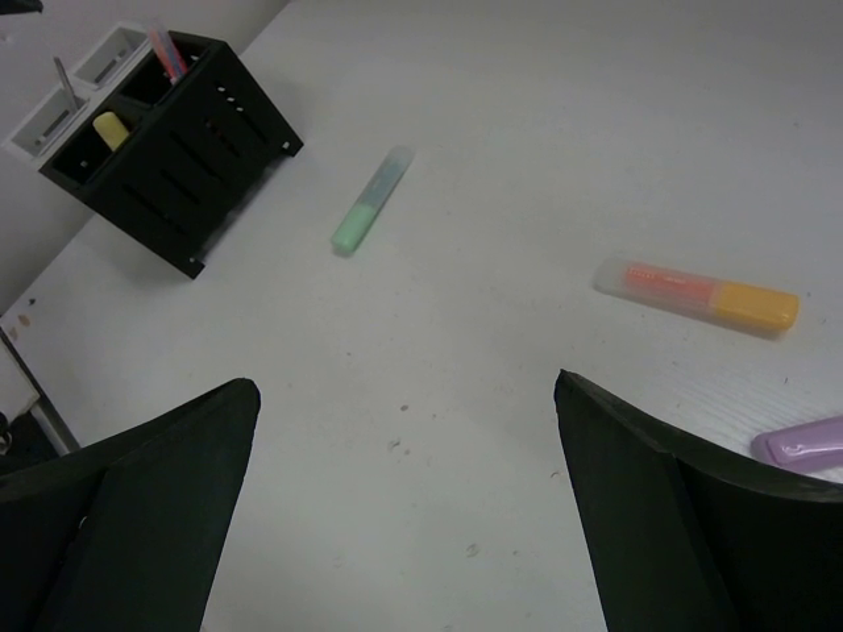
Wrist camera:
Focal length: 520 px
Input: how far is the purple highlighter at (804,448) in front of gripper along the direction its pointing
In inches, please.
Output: 1.5 inches
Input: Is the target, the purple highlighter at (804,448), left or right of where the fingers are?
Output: right
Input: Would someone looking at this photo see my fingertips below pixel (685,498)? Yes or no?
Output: no
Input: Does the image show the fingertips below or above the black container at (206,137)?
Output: below
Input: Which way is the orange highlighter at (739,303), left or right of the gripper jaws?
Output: right
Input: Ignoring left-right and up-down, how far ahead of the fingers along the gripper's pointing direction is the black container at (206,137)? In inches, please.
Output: 14.0 inches
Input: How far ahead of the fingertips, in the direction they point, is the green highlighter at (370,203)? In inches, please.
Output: 11.8 inches
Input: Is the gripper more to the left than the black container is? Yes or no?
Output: no
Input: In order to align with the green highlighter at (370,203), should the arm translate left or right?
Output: left
